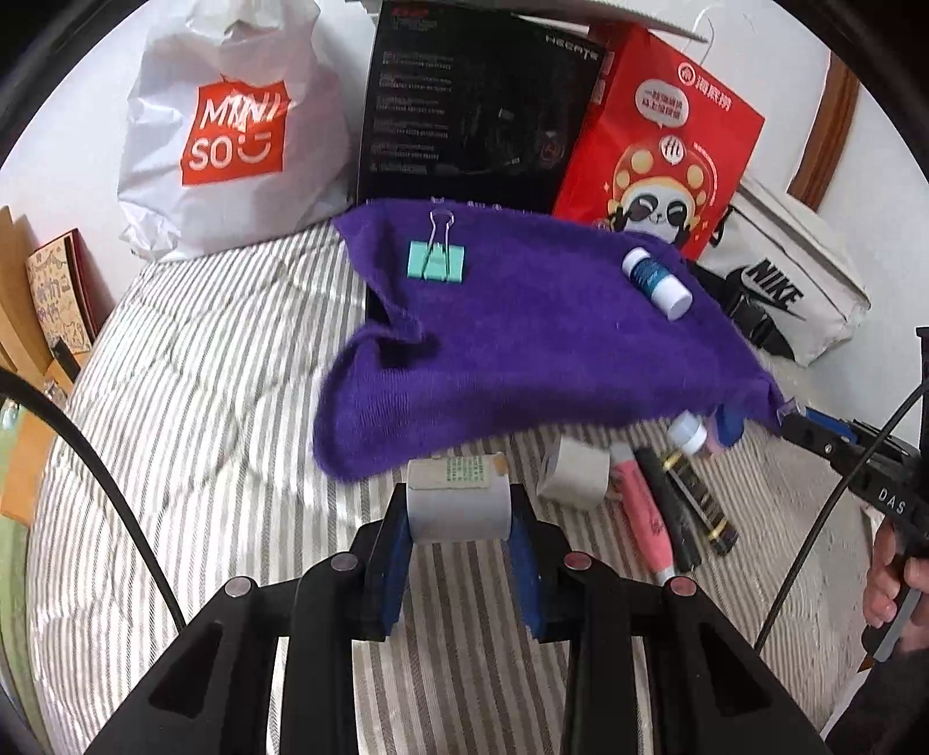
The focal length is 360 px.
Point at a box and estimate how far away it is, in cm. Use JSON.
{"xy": [476, 99], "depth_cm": 23.4}
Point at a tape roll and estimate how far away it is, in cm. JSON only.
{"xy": [572, 474], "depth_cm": 15.7}
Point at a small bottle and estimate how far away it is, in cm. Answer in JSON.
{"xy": [656, 282], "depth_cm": 28.8}
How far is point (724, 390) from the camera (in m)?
0.206
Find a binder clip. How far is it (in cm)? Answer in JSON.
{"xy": [437, 262], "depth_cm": 25.2}
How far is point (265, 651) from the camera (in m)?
0.053
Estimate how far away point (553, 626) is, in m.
0.060
